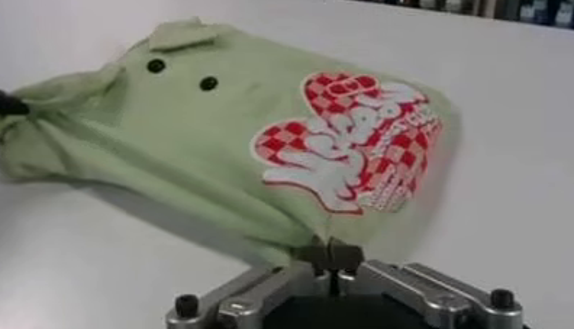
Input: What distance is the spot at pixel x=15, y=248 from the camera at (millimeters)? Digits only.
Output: 302
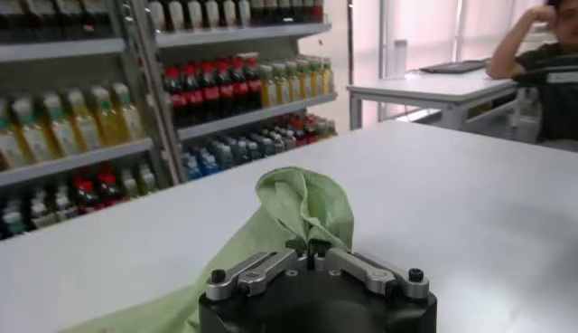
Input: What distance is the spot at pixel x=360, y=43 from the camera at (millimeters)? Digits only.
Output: 2578
